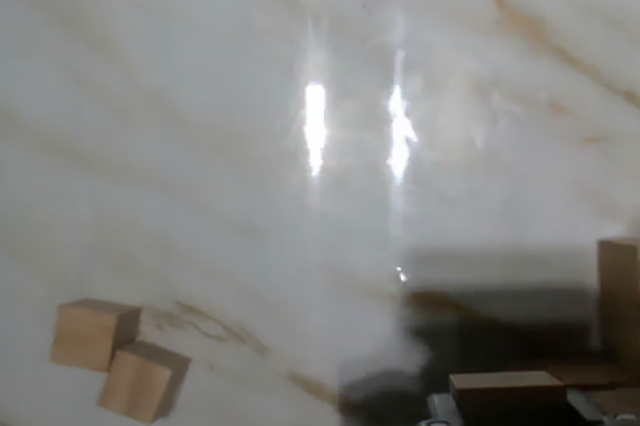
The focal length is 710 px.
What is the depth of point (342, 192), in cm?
36.9
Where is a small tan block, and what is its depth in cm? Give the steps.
Location: (96, 323)
Endpoints: (89, 368), (101, 301)
Apparent size = sqrt((101 - 89)^2 + (368 - 301)^2) = 68 px
True size: about 3.3 cm
Distance from the camera = focal length * true size / apparent size = 710 * 3.3 / 68 = 34.5 cm
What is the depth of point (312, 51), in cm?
36.5
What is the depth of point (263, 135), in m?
0.368
